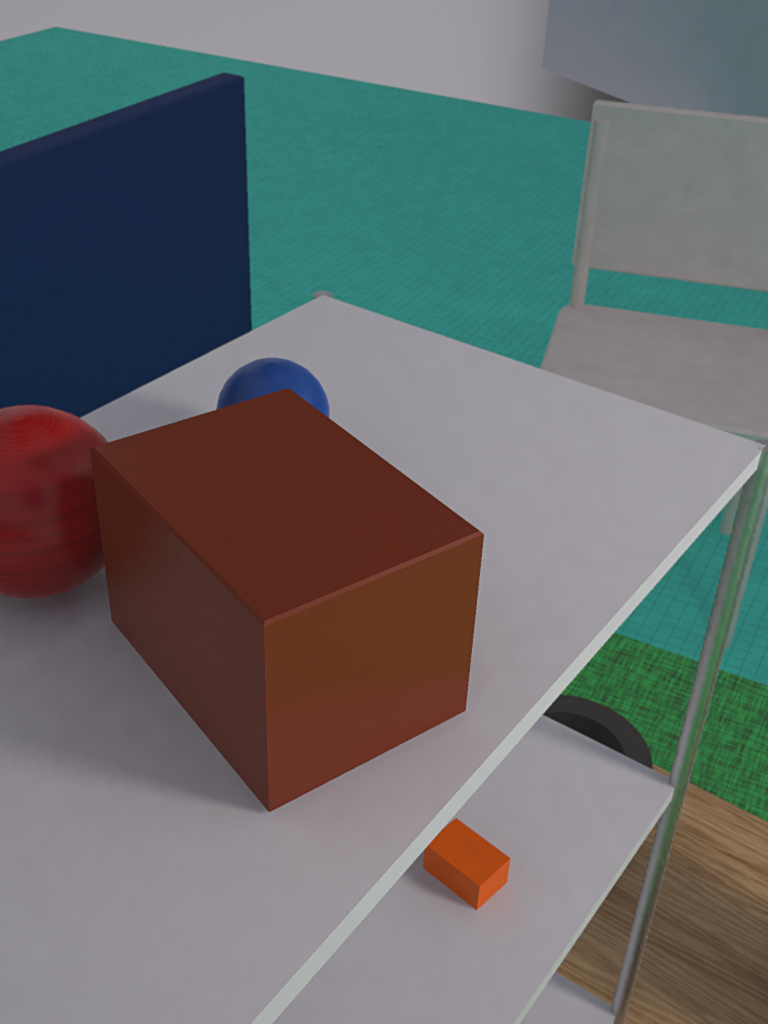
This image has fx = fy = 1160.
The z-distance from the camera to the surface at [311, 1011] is 17 inches.
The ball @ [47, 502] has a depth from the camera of 12 inches.
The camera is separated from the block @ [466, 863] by 19 inches.
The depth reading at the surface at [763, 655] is 84 inches.
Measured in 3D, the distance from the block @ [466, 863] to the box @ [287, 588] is 10 inches.
